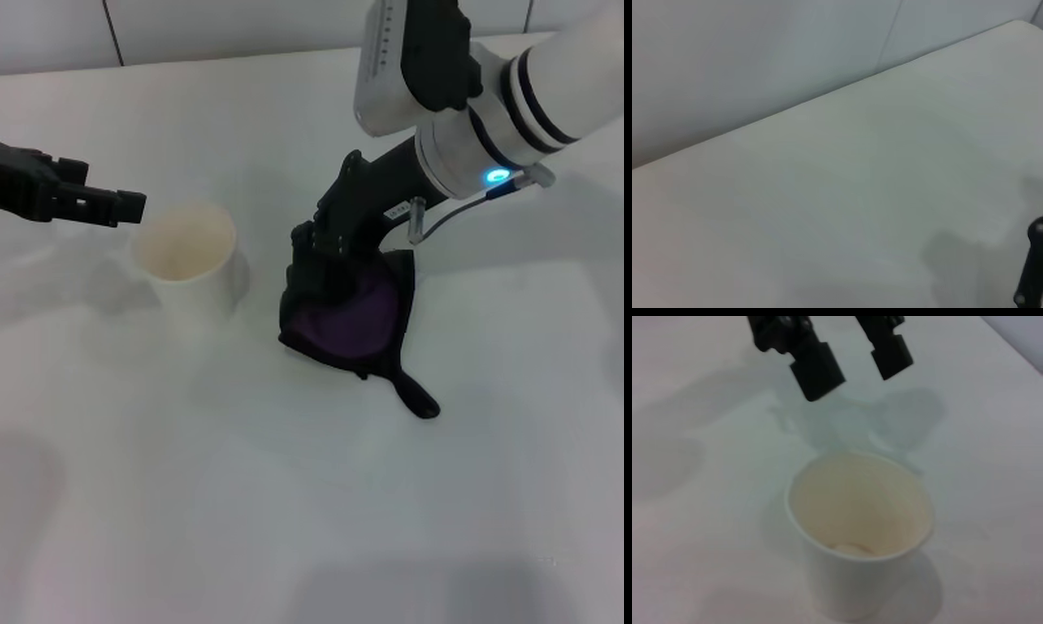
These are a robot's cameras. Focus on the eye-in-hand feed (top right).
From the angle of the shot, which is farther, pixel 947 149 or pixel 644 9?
pixel 947 149

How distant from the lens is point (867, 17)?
1.753 feet

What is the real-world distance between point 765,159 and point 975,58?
1.180ft

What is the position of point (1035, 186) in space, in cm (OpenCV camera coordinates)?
(18.2, 3.0, 53.3)

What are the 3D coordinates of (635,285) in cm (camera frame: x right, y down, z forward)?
(-11.7, 7.7, 33.8)

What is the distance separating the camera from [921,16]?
610mm

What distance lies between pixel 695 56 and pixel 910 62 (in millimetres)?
306

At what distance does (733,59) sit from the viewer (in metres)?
0.436

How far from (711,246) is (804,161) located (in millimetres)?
120

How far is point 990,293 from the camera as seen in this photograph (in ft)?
1.352

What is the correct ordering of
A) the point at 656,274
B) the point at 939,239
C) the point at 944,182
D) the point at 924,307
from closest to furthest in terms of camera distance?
the point at 656,274 → the point at 924,307 → the point at 939,239 → the point at 944,182

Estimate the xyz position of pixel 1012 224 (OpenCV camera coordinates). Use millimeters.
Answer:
(146, 59, 480)

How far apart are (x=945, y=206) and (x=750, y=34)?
0.673ft

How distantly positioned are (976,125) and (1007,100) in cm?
8.4

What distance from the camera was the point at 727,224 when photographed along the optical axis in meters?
0.394

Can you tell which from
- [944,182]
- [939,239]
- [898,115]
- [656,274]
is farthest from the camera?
[898,115]

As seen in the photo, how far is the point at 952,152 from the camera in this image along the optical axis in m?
0.537

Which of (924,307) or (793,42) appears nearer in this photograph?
(924,307)

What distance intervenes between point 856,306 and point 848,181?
12.1 centimetres

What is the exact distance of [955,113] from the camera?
59.5cm

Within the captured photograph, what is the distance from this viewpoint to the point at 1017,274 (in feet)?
1.431

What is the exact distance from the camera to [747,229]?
1.296 ft

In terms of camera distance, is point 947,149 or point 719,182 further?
point 947,149
